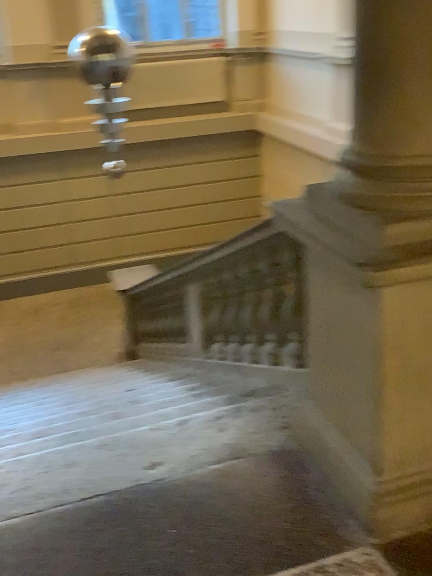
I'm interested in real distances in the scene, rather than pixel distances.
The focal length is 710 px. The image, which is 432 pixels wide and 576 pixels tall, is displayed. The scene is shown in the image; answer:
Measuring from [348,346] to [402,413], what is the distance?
0.29 meters

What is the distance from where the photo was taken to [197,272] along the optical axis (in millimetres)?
4006

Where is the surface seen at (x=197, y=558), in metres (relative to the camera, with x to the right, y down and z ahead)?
(-0.05, 0.79, 2.16)

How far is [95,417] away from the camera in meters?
3.39

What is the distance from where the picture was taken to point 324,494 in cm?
232

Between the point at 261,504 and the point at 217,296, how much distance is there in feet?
5.88

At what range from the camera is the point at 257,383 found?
136 inches

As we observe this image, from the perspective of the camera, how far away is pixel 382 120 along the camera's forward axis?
191 centimetres

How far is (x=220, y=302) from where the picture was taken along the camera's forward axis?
3.99 m

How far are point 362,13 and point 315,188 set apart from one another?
1.73ft

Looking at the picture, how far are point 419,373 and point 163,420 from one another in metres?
1.18

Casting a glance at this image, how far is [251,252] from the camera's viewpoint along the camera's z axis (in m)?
3.32

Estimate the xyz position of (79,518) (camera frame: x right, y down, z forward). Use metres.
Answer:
(-0.44, 0.73, 2.35)

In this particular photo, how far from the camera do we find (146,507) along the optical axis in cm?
238

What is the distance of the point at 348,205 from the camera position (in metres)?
1.99

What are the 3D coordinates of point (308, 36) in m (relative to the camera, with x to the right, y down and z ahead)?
(0.27, -0.72, 2.01)
